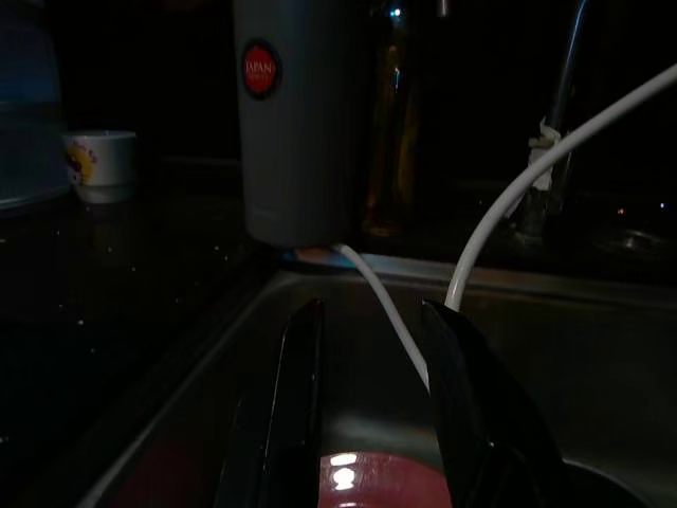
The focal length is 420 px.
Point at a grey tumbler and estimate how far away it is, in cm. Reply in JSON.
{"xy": [302, 52], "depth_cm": 35.4}
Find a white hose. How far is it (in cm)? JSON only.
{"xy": [542, 163], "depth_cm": 31.8}
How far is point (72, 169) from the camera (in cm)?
52.4
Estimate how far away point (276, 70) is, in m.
0.36
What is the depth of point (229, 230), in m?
0.47
